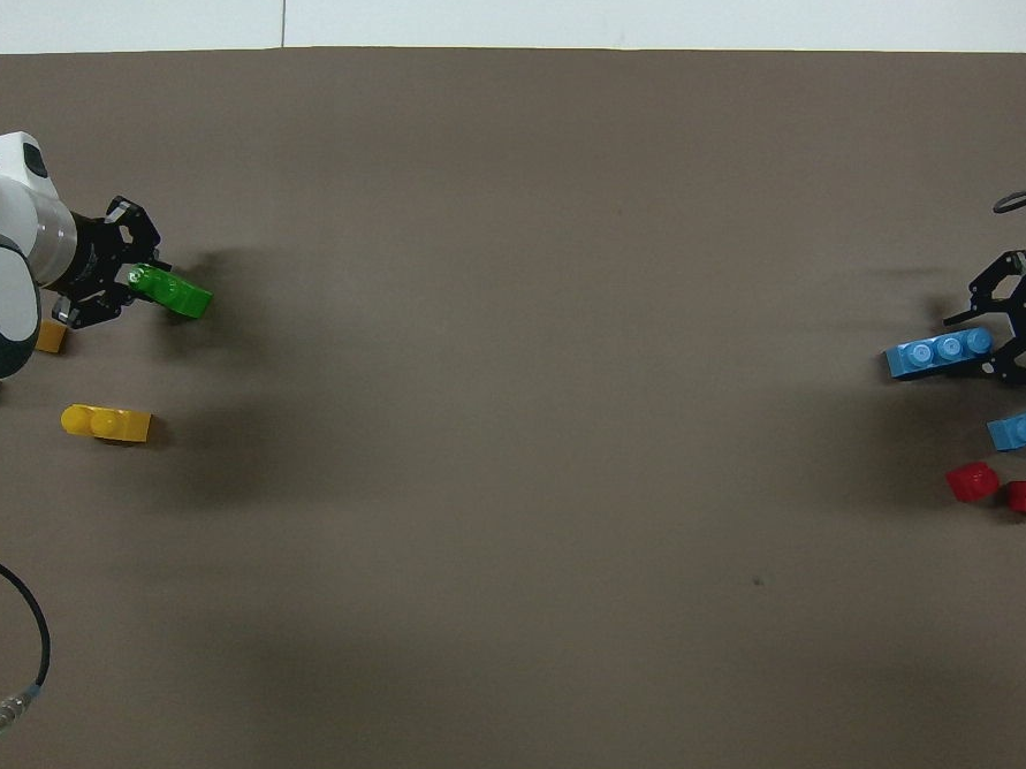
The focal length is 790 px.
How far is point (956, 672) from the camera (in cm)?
82.1
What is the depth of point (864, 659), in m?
0.82
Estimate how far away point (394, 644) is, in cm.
82.8
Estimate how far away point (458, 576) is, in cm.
83.7
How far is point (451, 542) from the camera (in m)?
0.84
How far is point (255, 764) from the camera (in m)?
0.81
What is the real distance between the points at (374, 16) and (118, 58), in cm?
30.1
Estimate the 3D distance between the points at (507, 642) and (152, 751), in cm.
37.6
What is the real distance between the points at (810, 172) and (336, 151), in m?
0.53
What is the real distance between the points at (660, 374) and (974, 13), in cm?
55.5
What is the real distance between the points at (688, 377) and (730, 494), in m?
0.13
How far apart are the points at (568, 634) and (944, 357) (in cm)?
48.6
